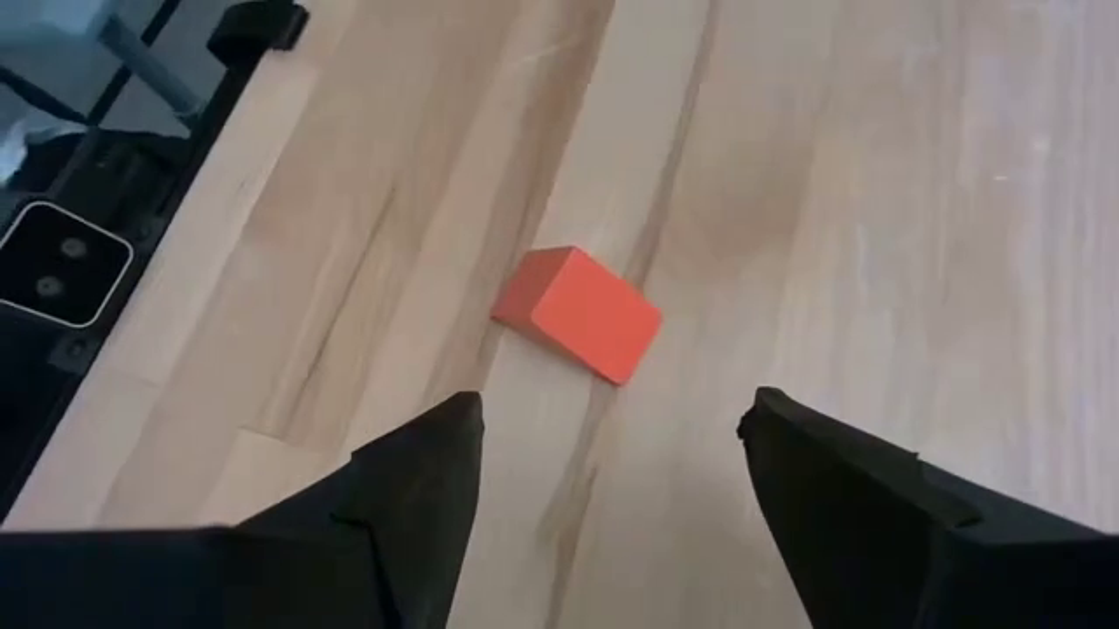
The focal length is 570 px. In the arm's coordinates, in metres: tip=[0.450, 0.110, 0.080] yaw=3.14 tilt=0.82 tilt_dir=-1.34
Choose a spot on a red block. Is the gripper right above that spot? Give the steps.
Red block: pixel (577, 311)
Going straight down, the gripper lands at: (659, 480)
Gap right in the picture ≈ -0.020 m
Gap up in the picture ≈ 0.050 m
Picture right, in the arm's axes = (cos(yaw), sin(yaw)) = (cos(3.14), sin(3.14)) = (-1.000, 0.002)
Picture up, in the arm's axes = (-sin(yaw), cos(yaw)) = (-0.002, -1.000)
Move = gap right * picture right + gap up * picture up = -0.020 * (-1.000, 0.002) + 0.050 * (-0.002, -1.000) = (0.020, -0.050) m
New position = tip + move = (0.450, 0.110) + (0.020, -0.050) = (0.470, 0.060) m
Distance to move = sqrt(0.020^2 + (-0.050)^2) = 0.054 m
Lined up (within 0.02 m)? 0.054 >= 0.02, so no
